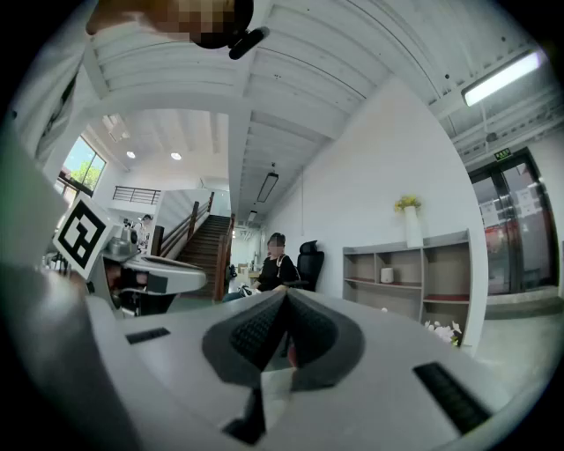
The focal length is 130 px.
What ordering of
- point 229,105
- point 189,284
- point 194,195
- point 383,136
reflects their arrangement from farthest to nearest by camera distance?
point 194,195 → point 229,105 → point 383,136 → point 189,284

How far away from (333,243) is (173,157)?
3.95m

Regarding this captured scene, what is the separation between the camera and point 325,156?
1.75m

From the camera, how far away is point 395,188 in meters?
0.81

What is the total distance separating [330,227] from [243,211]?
12.336 ft

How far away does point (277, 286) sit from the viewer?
1.24 meters

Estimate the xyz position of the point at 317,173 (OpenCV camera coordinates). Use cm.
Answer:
(47.2, -76.7, 190.5)

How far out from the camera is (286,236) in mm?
2753

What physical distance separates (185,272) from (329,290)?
4.920 ft

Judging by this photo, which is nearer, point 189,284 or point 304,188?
point 189,284

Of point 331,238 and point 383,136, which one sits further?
point 331,238

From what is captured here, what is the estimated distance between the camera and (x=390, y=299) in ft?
2.32

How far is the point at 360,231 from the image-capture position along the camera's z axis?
3.548ft

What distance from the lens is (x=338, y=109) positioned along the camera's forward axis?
124.0 cm

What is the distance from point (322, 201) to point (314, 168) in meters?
0.67

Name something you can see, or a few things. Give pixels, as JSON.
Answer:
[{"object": "shelf", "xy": [424, 273]}]

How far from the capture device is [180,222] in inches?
128.59

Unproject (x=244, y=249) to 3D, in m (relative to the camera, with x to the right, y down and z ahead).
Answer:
(-1.505, 0.897, 4.645)
